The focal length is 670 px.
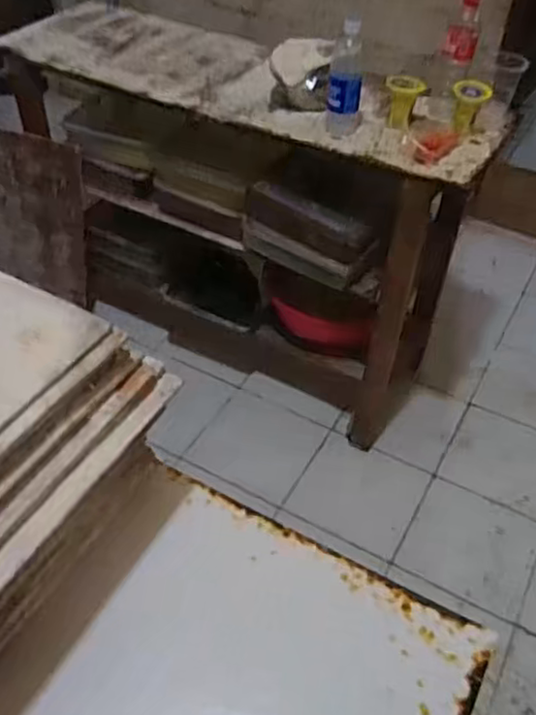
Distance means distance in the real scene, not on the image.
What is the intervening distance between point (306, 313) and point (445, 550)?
0.663 m

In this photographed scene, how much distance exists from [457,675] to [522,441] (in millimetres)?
1268

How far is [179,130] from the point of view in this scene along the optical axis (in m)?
1.648

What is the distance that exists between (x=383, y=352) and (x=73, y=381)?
3.650ft

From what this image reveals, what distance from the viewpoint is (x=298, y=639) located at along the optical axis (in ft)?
2.090

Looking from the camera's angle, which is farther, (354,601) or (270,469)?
(270,469)

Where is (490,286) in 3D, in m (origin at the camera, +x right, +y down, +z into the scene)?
(0.754, -0.233, 2.314)

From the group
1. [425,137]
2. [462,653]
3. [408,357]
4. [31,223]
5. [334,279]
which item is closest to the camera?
[462,653]

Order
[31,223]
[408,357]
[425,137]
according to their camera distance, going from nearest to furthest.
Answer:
1. [425,137]
2. [408,357]
3. [31,223]

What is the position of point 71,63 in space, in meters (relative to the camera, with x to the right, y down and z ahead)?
(-0.454, -0.672, 1.591)

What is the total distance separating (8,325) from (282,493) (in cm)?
117.8

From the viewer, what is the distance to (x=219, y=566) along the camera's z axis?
2.189 feet

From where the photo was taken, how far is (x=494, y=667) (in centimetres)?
136.6

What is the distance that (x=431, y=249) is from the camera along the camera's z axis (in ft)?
5.591

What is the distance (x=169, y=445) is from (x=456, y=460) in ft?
2.441

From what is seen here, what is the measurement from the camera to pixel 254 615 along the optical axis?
2.117ft

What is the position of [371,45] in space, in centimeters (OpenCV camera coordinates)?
(33.7, -101.1, 227.4)

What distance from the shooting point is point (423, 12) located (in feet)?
7.066

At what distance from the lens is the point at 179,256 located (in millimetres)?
1821

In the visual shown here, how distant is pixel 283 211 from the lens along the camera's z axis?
1.480 meters

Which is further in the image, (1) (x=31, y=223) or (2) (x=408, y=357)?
(1) (x=31, y=223)

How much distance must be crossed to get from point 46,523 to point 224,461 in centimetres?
119.0

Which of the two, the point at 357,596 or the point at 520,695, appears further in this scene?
the point at 520,695
